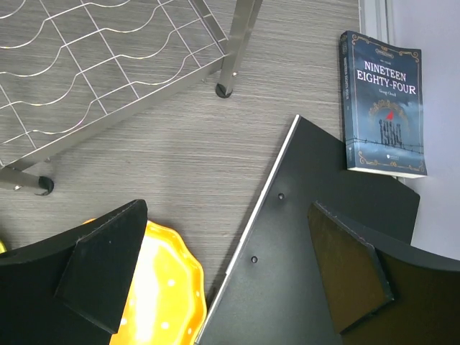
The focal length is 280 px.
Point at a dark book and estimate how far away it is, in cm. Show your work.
Pixel: (381, 100)
Edge pixels: (379, 40), (385, 174)
Size in pixels = √((385 - 379)² + (174 - 40)²) = 134 px
True size ≈ 20.9 cm
Distance from the camera = focal length × true size / size in pixels = 280 × 20.9 / 134 = 43.7 cm
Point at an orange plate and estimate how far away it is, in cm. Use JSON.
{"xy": [165, 295], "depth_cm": 33.3}
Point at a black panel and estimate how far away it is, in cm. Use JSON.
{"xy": [309, 272], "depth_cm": 36.4}
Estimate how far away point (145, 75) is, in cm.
37.8
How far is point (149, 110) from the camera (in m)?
0.372
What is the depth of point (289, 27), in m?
0.426
